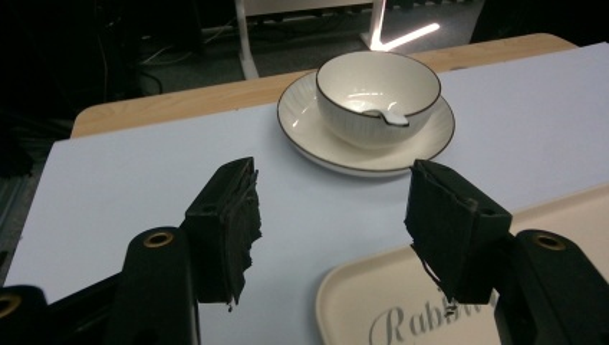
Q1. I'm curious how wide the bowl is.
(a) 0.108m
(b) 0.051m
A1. (a)

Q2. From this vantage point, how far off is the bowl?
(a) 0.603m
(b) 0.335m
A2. (b)

